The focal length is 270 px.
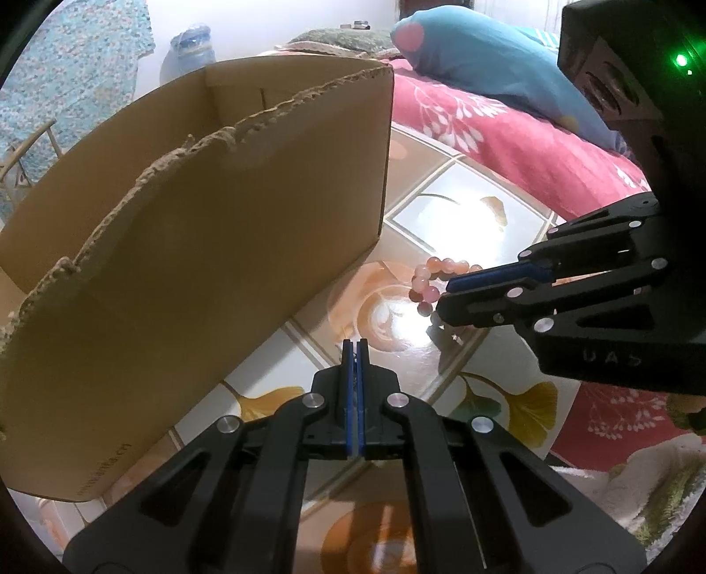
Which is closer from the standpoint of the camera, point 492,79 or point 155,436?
point 155,436

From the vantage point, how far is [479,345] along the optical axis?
0.145 metres

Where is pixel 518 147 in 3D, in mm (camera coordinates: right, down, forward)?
(187, -153, 240)

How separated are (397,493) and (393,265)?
0.448 feet

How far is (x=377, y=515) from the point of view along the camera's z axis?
9.7cm

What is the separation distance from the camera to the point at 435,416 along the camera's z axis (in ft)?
0.229

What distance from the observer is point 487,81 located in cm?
31.0

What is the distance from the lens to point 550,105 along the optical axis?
0.917 ft

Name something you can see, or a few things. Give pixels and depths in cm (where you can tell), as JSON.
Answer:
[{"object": "bracelet", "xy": [423, 275]}, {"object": "water jug", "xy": [191, 49]}, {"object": "open cardboard box", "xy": [199, 265], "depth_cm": 8.3}, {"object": "blue pillow", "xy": [485, 58]}]

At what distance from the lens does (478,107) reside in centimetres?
27.7

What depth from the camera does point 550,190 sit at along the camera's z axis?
0.224m

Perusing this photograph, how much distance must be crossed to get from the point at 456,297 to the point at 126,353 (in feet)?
0.481

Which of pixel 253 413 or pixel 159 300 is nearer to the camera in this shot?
pixel 159 300

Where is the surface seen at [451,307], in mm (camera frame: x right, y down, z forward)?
(49, 13, 131)

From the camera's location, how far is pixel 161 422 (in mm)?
109

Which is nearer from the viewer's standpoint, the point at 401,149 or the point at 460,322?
the point at 460,322

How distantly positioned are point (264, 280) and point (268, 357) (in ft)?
0.170

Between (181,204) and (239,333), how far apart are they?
0.078 m
